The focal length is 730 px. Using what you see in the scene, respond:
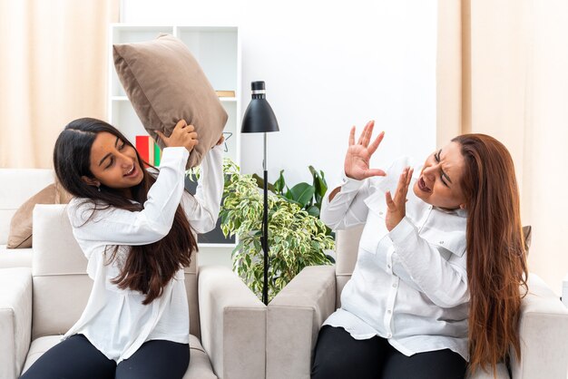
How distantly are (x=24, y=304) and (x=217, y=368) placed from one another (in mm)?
586

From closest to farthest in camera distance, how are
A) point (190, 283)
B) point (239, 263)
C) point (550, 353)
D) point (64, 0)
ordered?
point (550, 353), point (190, 283), point (239, 263), point (64, 0)

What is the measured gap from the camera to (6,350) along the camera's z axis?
1832 millimetres

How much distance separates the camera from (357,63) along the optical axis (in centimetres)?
439

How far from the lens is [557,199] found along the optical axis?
2.62 metres

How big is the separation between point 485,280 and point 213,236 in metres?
2.52

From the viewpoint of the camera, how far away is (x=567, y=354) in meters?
1.76

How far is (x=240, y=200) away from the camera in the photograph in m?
3.52

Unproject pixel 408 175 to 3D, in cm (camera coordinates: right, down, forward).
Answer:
(30, -3, 176)

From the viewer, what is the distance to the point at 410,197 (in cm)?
209

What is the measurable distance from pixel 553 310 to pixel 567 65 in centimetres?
110

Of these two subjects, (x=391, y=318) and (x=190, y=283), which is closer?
(x=391, y=318)

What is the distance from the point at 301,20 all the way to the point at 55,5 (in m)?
1.49

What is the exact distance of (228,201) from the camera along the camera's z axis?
3514mm

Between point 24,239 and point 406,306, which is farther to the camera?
point 24,239

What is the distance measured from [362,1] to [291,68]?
578 millimetres

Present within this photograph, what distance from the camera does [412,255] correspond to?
5.83 ft

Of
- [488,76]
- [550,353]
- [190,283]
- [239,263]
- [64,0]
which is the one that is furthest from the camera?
[64,0]

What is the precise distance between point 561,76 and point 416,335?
1196 mm

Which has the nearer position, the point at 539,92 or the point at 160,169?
the point at 160,169

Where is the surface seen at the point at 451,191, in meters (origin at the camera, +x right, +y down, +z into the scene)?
(0.43, 0.01, 1.88)

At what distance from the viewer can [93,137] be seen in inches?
73.5

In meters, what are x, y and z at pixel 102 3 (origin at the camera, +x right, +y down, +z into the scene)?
(-1.10, -1.12, 4.42)
